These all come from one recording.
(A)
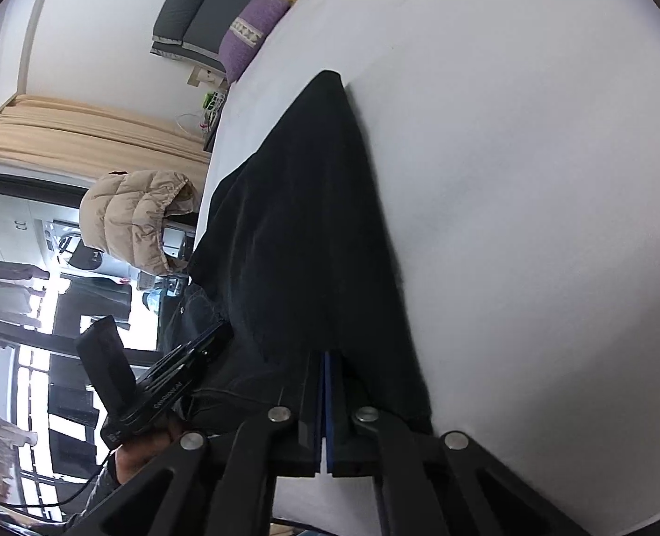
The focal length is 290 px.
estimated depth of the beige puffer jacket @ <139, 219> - 45.2 inches
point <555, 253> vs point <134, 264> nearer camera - point <555, 253>
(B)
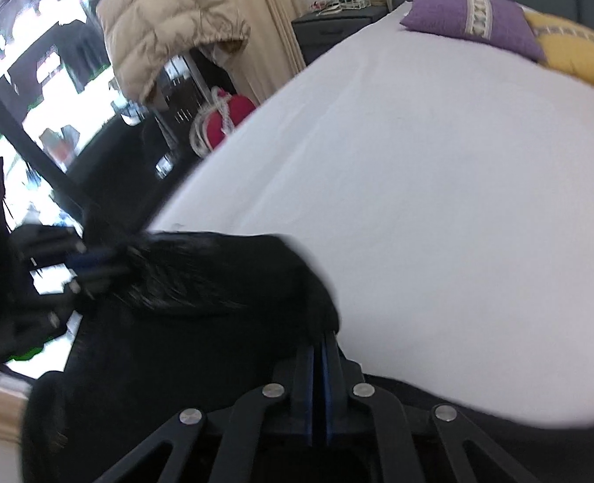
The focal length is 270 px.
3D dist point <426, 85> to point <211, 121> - 39.0 inches
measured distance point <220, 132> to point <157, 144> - 17.4 inches
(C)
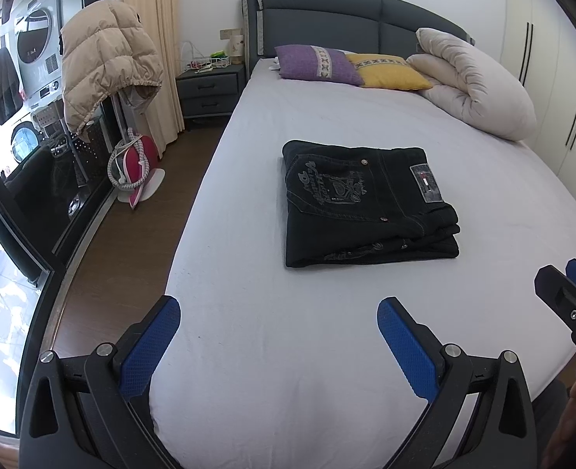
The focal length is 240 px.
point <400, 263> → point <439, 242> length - 2.2 inches
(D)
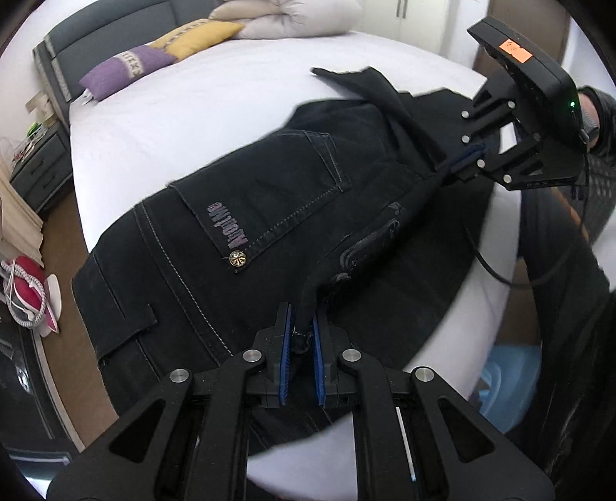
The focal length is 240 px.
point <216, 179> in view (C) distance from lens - 12.6 inches
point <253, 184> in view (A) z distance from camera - 8.4 inches
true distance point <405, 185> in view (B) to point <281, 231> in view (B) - 4.6 inches
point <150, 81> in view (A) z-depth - 57.7 inches
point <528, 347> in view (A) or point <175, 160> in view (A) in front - point <528, 347> in view (A)
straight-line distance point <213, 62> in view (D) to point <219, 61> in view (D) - 0.7 inches
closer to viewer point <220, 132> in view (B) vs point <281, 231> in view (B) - point <281, 231> in view (B)
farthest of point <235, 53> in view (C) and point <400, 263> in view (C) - point <235, 53> in view (C)
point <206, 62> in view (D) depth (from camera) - 21.0 inches
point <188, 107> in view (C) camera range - 58.5 inches
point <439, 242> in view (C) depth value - 9.0 inches
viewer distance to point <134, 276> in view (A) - 85.0 inches
